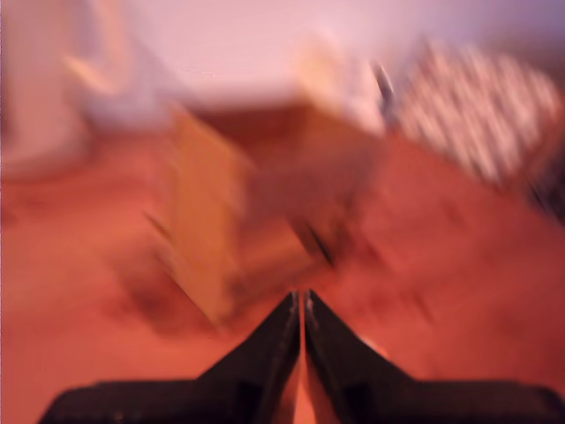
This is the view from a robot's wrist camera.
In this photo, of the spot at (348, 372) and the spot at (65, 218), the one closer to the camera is the spot at (348, 372).
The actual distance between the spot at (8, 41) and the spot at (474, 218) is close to 0.606 meters.
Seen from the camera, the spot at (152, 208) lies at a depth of 0.481 meters.
